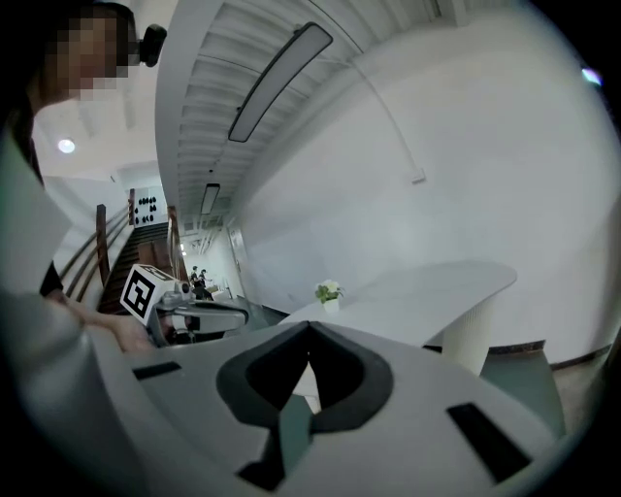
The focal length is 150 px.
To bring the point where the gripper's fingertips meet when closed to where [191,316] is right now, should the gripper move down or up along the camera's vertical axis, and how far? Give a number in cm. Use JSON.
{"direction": "down", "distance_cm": 4.0}

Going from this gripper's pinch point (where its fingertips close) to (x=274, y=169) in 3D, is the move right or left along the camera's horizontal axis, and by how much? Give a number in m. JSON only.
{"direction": "left", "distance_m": 0.505}

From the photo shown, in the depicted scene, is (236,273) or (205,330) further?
(236,273)

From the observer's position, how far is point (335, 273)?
4.538 feet

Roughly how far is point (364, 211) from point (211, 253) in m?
4.565

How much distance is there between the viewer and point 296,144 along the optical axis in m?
1.395

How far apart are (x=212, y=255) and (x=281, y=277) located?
3.247 meters

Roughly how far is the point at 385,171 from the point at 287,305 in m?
2.077

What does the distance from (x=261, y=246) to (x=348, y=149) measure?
1876mm

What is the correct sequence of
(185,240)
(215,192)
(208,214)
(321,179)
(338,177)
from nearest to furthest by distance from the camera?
(338,177) → (321,179) → (215,192) → (208,214) → (185,240)

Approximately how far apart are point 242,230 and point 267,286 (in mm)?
1277

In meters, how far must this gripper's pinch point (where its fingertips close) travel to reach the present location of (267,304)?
2.911

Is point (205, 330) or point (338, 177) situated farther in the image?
point (338, 177)

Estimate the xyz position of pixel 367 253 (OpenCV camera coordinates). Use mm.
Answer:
(430, 36, 1121)

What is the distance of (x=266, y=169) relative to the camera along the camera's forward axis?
1859 mm

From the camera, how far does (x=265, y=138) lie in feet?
5.394

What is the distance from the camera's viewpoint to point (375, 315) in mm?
502

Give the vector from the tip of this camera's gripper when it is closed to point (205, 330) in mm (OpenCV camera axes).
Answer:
(-145, 62, 56)

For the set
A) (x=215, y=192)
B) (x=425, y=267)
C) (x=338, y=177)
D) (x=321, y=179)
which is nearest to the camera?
(x=425, y=267)

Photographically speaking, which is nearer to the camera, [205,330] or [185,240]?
[205,330]

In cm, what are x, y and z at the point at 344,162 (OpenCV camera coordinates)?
(26.2, -71.6, 108.7)

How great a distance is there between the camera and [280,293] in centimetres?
219.7

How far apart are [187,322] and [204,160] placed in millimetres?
2399

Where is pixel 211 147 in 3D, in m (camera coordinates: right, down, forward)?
(-1.311, -1.315, 1.421)

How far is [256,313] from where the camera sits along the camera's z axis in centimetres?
273.5

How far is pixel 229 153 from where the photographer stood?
5.546 ft

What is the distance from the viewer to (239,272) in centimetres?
347.6
